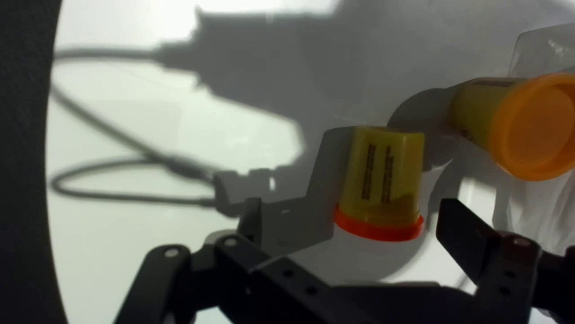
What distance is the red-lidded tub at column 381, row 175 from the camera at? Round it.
approx. 17 centimetres
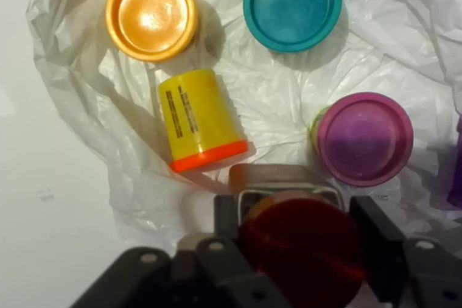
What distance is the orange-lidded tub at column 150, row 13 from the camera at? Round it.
approx. 25 centimetres
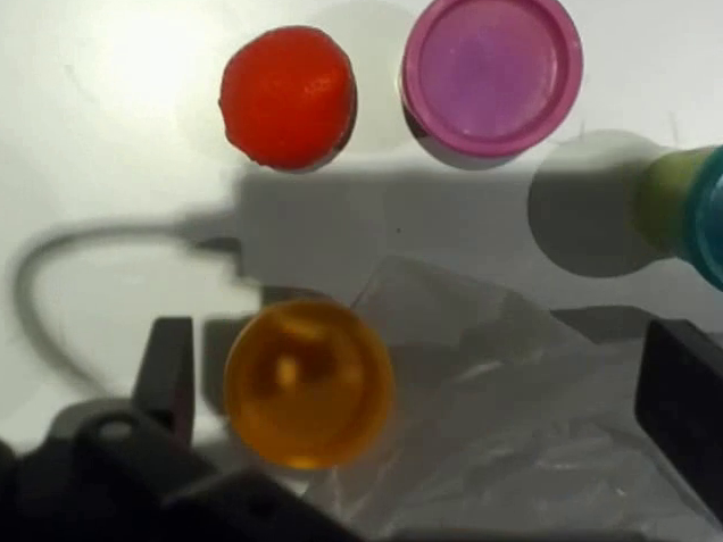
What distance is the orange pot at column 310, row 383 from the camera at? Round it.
approx. 25 centimetres
